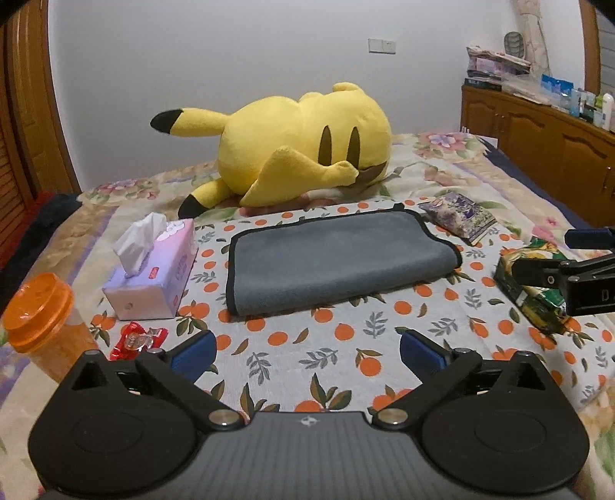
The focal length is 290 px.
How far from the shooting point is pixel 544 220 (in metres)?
0.505

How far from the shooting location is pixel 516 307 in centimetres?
29.4

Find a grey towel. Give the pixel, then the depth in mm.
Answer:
(338, 262), 368 mm

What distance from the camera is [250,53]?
1207mm

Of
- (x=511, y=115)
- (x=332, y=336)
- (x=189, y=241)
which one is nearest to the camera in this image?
(x=332, y=336)

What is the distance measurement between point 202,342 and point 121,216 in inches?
25.75

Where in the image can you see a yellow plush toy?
[300, 146]

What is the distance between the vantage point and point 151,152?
141.2cm

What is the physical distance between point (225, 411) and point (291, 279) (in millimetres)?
278

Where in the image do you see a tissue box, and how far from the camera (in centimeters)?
(154,277), 29.8 centimeters

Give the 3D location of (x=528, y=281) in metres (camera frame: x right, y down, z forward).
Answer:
(0.250, 0.018, 0.258)

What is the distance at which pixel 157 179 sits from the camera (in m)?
0.789

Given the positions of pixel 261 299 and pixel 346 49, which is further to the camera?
pixel 346 49

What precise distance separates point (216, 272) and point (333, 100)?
17.36 inches

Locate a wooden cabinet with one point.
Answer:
[546,142]

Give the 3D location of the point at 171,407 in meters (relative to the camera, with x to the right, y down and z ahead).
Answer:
(-0.034, 0.035, 0.058)

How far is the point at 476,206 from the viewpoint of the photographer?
456mm

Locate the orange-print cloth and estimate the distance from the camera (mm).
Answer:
(346, 346), 281 mm

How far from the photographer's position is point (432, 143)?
880mm

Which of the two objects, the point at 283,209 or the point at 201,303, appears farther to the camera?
the point at 283,209

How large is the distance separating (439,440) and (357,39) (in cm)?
179.7

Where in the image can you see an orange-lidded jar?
(42,319)

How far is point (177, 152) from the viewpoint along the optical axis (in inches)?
57.53
